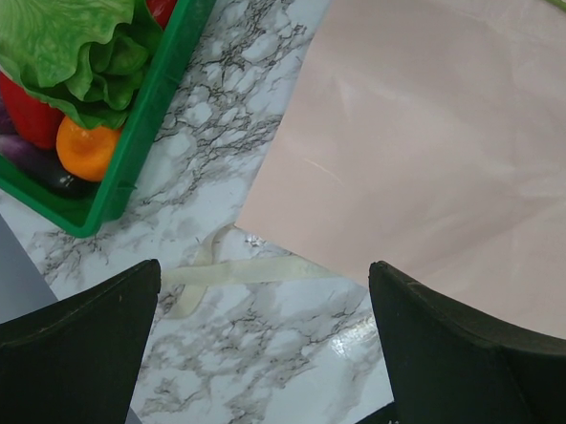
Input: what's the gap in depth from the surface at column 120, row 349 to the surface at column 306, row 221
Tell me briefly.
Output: Roughly 0.270 m.
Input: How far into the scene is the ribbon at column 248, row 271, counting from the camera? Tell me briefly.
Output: I'd say 0.400 m.
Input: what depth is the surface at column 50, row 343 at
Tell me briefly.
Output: Maybe 0.077 m.
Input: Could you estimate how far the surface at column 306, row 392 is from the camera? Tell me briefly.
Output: That's 0.392 m.
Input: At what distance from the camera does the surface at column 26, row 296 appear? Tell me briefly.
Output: The surface at column 26, row 296 sits about 0.466 m away.
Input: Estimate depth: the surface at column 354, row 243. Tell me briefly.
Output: The depth is 0.372 m.
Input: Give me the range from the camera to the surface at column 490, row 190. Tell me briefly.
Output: Somewhere near 0.341 m.
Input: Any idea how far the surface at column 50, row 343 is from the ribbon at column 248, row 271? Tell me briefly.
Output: I'd say 0.324 m.
